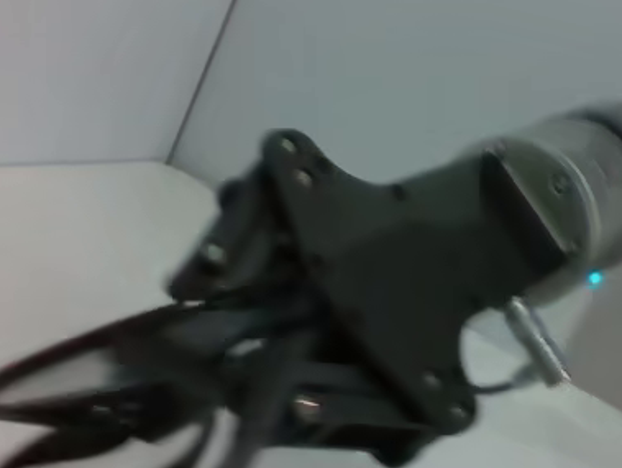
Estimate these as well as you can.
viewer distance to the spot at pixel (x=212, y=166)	906mm
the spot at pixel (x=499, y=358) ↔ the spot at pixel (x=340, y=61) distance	284mm
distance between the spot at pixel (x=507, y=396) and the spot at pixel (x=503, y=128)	227mm
